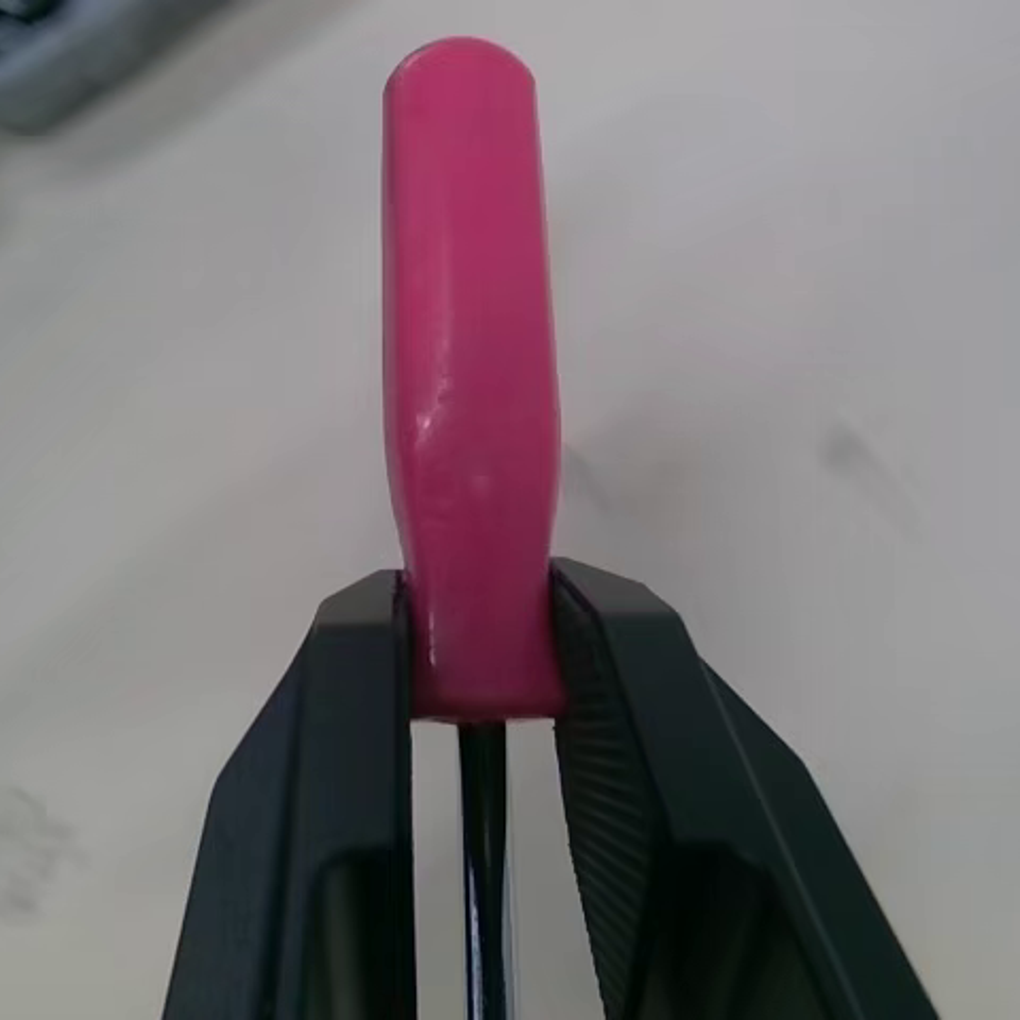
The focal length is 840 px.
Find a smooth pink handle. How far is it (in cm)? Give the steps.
Position in the image: (474, 430)
Edges: (386, 384), (555, 375)
Size in pixels = sqrt((555 - 386)**2 + (384 - 375)**2) = 169 px
Physical size ~ 1.9 cm
Depth = focal length * physical size / size in pixels = 840 * 1.9 / 169 = 9.4 cm
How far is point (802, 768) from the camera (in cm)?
6.4
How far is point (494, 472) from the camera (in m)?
0.089
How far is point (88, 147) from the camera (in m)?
0.189
